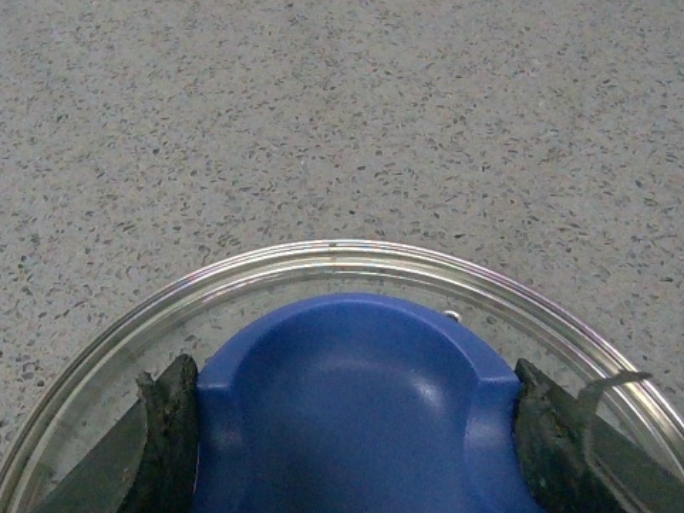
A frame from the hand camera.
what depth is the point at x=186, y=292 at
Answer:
15.8cm.
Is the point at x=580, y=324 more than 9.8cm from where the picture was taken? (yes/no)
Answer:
Yes.
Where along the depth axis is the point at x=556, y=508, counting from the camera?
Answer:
7.8cm.
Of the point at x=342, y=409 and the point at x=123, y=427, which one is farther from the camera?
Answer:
The point at x=342, y=409.
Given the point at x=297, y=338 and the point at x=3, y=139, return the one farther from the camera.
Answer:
The point at x=3, y=139.
